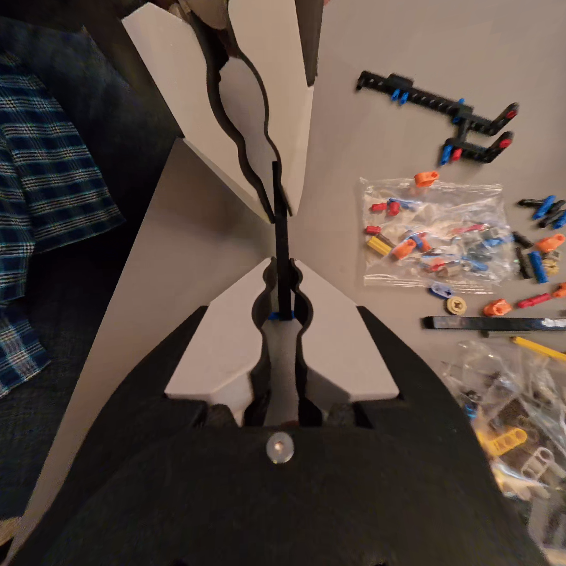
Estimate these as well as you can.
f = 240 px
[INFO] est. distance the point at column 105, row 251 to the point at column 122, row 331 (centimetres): 14.3
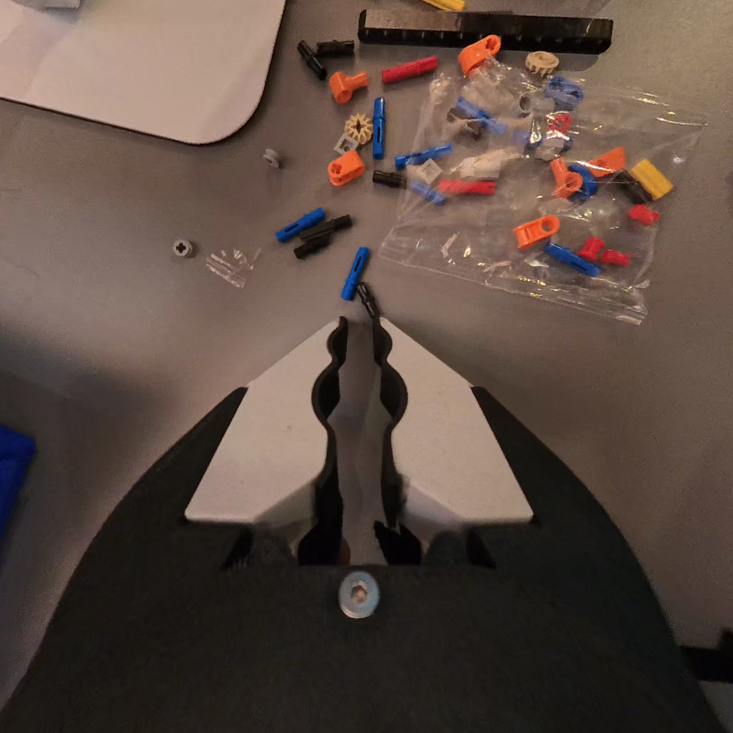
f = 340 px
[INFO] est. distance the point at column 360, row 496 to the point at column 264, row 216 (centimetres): 13.5
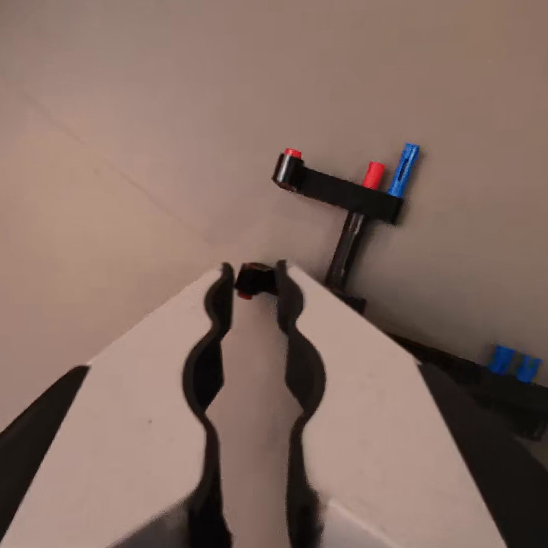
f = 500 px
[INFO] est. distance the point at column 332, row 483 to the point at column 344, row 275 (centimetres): 9.6
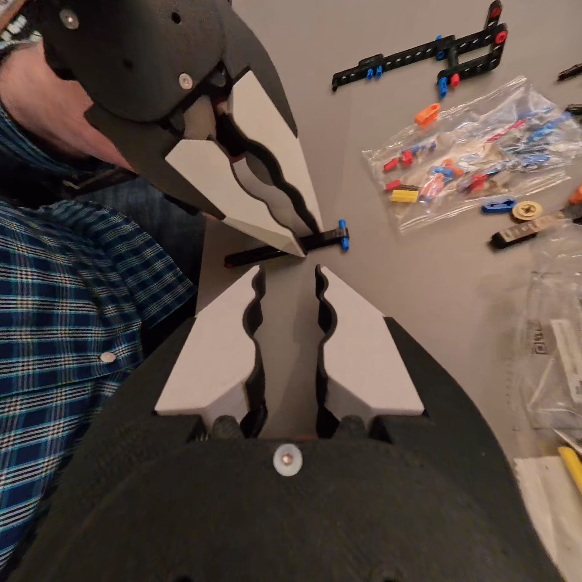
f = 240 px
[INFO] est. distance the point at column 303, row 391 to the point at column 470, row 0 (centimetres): 36.1
